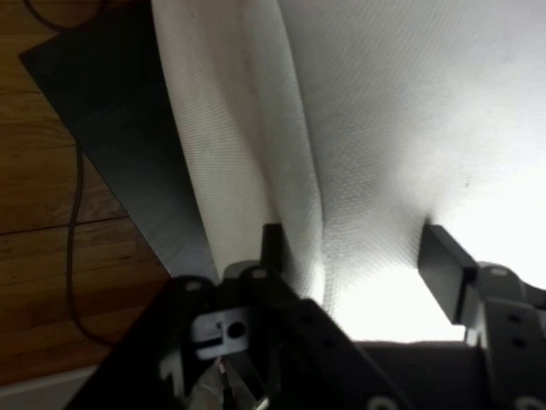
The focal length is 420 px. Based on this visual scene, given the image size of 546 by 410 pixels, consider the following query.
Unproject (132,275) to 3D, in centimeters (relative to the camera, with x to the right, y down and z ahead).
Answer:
(-30.9, 15.5, 92.2)

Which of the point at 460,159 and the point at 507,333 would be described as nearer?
the point at 507,333

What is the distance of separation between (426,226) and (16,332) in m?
0.964

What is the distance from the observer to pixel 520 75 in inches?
6.44

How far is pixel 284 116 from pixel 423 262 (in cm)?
8.0

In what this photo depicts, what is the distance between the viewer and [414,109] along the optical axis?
14.8cm

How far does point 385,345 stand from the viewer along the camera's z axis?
0.097 meters

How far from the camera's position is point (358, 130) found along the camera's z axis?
141 millimetres

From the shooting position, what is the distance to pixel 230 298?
0.392 ft

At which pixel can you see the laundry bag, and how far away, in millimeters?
(373,142), 143 millimeters

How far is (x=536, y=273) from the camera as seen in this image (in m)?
0.178

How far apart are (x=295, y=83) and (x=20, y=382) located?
40.49 inches

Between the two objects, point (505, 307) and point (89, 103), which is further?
point (89, 103)

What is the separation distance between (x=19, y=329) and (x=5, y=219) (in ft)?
0.780

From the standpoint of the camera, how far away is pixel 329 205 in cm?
13.8

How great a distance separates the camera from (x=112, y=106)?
42.8 cm

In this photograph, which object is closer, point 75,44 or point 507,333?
point 507,333

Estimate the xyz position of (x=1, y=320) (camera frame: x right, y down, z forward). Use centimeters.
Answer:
(-55.7, 23.8, 85.9)

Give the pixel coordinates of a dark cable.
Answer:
(69, 257)
